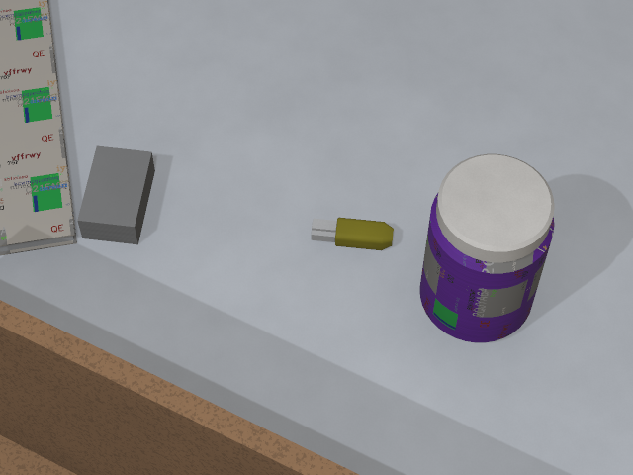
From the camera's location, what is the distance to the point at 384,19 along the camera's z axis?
3.042ft

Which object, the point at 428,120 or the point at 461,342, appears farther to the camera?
the point at 428,120

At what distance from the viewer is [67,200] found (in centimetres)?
83.8

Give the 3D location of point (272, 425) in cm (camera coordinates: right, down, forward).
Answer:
(-2.5, 10.6, 77.4)

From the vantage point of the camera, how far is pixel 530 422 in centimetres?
77.5

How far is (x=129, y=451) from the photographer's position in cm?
67.3

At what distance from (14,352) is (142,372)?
7.2 cm

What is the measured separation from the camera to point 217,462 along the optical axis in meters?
0.621

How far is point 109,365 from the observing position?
60.4 centimetres

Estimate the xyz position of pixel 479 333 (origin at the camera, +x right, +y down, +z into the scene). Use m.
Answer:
(0.093, 0.055, 0.785)

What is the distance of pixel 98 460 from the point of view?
712 mm

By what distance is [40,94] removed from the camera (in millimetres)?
879

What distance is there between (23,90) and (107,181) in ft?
0.324

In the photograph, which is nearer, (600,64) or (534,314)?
(534,314)

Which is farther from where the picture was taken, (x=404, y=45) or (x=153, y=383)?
(x=404, y=45)

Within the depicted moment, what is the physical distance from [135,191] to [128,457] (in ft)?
0.664

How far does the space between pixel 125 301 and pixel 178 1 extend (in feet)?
0.766

